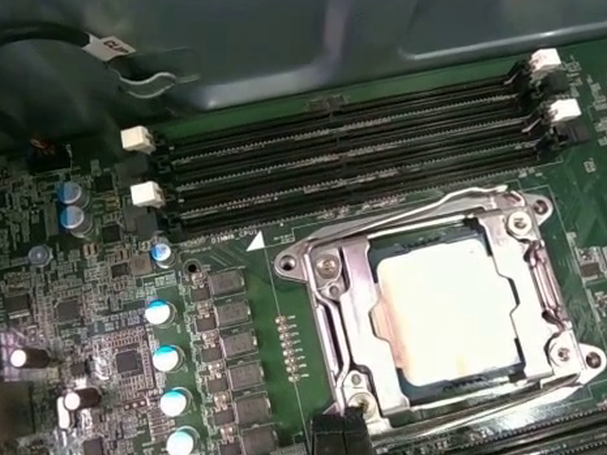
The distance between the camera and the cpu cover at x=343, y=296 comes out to 0.172 meters.
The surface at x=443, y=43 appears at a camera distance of 0.190 meters.
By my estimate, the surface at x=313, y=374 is 0.170 meters from the camera.
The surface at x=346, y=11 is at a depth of 0.162 meters.
